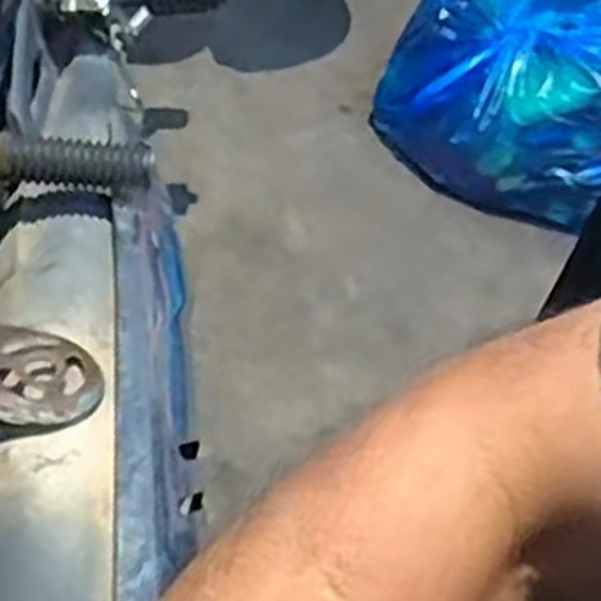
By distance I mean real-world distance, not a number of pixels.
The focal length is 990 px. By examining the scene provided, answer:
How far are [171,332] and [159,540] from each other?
14.3 centimetres

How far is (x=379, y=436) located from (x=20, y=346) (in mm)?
274

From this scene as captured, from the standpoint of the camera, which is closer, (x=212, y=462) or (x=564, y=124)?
(x=212, y=462)

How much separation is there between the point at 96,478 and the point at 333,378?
0.52 meters

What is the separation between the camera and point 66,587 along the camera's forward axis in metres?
0.41

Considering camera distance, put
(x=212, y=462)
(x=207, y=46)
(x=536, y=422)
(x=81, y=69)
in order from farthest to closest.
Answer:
(x=207, y=46) > (x=212, y=462) > (x=81, y=69) > (x=536, y=422)

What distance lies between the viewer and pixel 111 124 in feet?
2.27

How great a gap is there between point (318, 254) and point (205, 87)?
31.6 centimetres

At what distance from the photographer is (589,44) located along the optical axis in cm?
106.1

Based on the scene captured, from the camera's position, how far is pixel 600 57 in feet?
3.45

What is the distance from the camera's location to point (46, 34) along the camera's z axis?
2.562 feet

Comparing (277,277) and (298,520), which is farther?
(277,277)

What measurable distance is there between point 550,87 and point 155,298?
644 mm

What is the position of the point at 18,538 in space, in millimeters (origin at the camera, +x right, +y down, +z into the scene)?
(-119, 100, 423)

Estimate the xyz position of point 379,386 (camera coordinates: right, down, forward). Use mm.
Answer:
(72, 78, 949)

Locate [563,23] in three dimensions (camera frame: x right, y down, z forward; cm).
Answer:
(28.7, -30.3, 108.0)

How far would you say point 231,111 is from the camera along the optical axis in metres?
1.21

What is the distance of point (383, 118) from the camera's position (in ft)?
3.85

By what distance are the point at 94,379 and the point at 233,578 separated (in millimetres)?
243

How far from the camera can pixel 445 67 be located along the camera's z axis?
3.659 ft

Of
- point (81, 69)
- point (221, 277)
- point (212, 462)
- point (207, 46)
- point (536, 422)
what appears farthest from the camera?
point (207, 46)

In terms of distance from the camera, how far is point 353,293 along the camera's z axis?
1028 mm

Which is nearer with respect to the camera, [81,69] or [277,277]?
[81,69]
